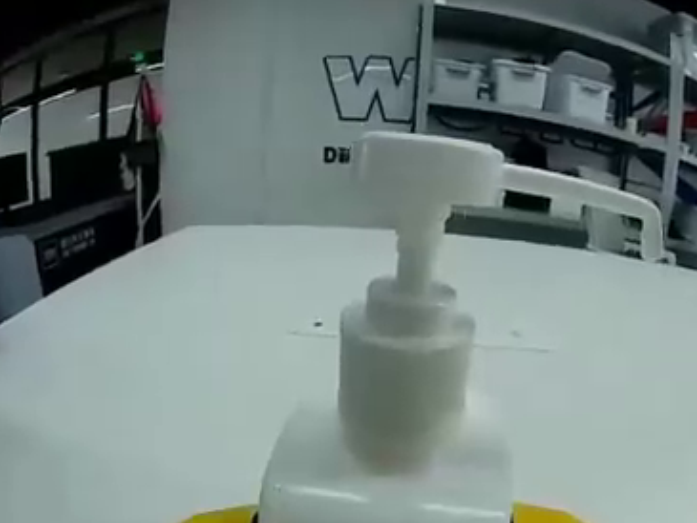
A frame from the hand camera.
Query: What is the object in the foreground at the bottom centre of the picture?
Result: It is a white bottle with a pump dispenser on top.
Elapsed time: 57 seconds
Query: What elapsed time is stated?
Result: 57 seconds
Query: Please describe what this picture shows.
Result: The picture shows a white pump dispenser close to the camera in front of a broad white surface, with a pale wall bearing dark lettering and shelves holding white containers in the background.
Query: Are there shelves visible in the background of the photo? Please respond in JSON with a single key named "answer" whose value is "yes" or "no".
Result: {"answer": "yes"}
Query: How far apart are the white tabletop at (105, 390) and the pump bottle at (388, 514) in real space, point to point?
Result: Approximately 13.2 inches.
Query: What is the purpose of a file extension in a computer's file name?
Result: A file extension indicates the type of the file and helps the computer determine which program should open it.
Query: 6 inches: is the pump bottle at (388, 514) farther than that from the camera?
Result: no
